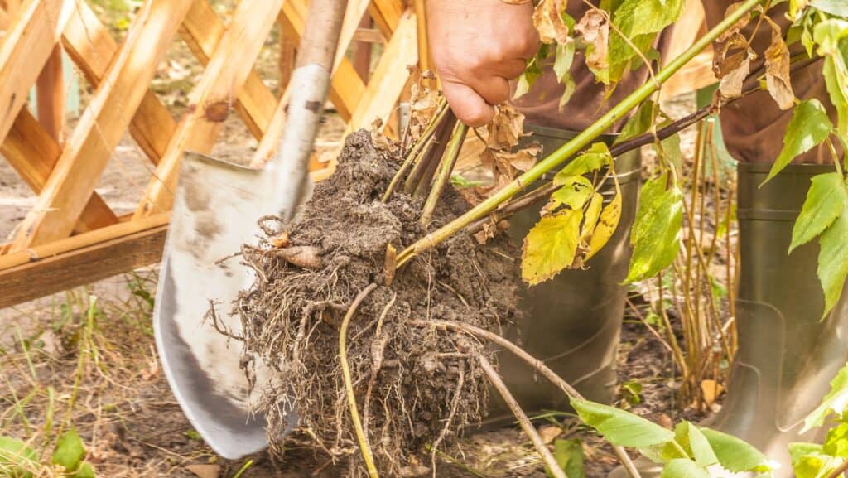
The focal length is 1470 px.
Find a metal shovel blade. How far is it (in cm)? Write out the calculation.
Position in the image: (204, 287)
Edges: (209, 158), (222, 456)
Span in pixels = √((222 - 209)² + (456 - 158)²) = 298 px
Real span ≈ 28.9 cm
Distance from the camera = focal length · real span / span in pixels = 1470 · 28.9 / 298 = 142.6 cm
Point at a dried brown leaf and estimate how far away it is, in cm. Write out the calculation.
Position in the image: (778, 69)
Edges: (771, 19), (783, 108)
Span in pixels = √((783 - 771)² + (108 - 19)²) = 90 px
Real span ≈ 7.0 cm
Distance from the camera = focal length · real span / span in pixels = 1470 · 7.0 / 90 = 114.3 cm
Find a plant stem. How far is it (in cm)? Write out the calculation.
Position in the image: (445, 172)
Edges: (423, 225), (464, 123)
Span in pixels = √((464 - 423)² + (225 - 123)²) = 110 px
Real span ≈ 9.3 cm
Distance from the camera = focal length · real span / span in pixels = 1470 · 9.3 / 110 = 124.3 cm
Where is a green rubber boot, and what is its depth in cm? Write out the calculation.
Position in the image: (570, 310)
Edges: (545, 409), (619, 157)
Span in pixels = √((619 - 545)² + (409 - 157)²) = 263 px
Real span ≈ 27.3 cm
Distance from the camera = focal length · real span / span in pixels = 1470 · 27.3 / 263 = 152.6 cm
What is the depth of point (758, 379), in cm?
141.5
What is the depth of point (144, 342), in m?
1.64
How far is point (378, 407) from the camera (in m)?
1.22
